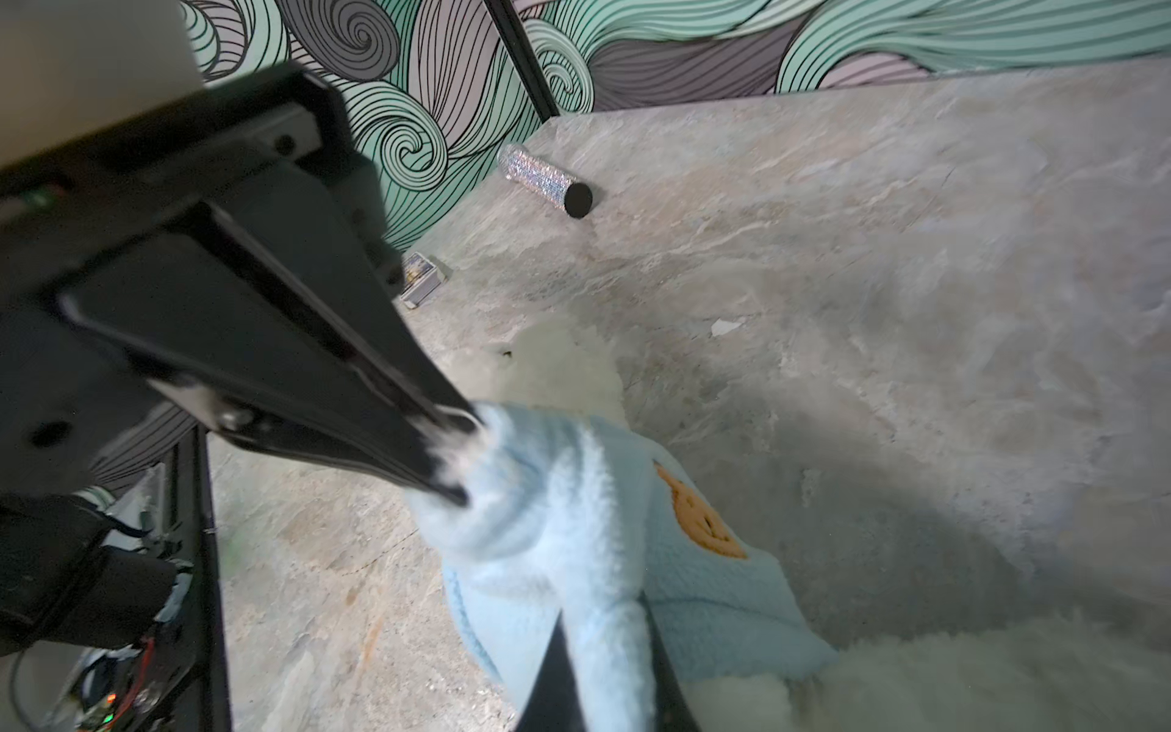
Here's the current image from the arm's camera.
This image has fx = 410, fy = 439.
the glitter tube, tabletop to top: 4.6 cm.
